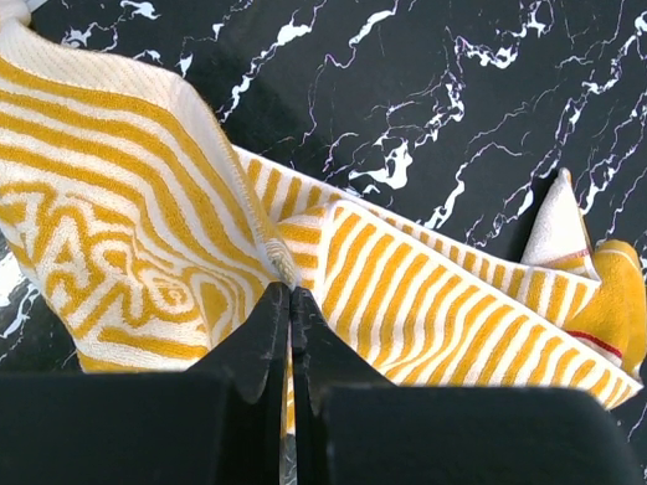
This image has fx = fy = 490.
From where this photo was taken, how far away is the point at (632, 96) in inches? No need to be exact. Reply in plain English.
Answer: Approximately 19 in.
Please tell me the depth of the point at (62, 170) as seen from the camera. Give it in inches. No need to be exact. Reply in plain English.
Answer: Looks like 9 in.
Need depth of the point at (389, 262) from the camera. Give it in inches. No need to be exact. Reply in plain English.
Answer: That's 13 in.
Which is the far one, the point at (556, 103) or the point at (164, 80)? Reply in plain English.
Answer: I'd go with the point at (556, 103).
In this image, which is closer: the point at (625, 179) or the point at (15, 145)? Reply in plain English.
Answer: That would be the point at (15, 145).
